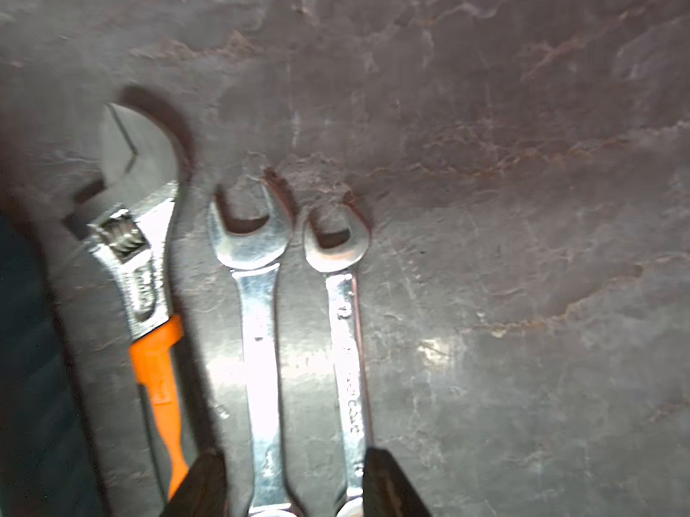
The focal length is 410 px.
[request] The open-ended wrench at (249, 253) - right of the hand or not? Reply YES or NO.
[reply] NO
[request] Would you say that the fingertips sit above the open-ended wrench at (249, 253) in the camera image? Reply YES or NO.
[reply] NO
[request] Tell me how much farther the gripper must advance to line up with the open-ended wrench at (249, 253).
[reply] 8.5 centimeters
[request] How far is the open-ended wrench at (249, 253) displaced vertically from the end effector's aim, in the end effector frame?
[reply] up: 1.1 centimeters
